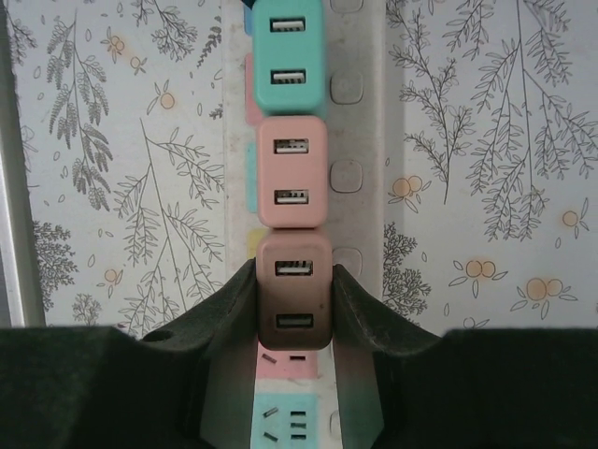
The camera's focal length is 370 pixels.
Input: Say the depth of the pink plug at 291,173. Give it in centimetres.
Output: about 12.9 centimetres
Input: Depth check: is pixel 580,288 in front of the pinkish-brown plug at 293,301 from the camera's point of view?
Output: nope
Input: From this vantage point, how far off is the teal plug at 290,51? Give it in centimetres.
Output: about 12.8 centimetres
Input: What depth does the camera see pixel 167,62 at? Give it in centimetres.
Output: about 20.5 centimetres
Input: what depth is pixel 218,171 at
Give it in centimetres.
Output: about 20.9 centimetres
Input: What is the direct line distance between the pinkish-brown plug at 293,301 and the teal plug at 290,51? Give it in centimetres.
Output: about 8.7 centimetres
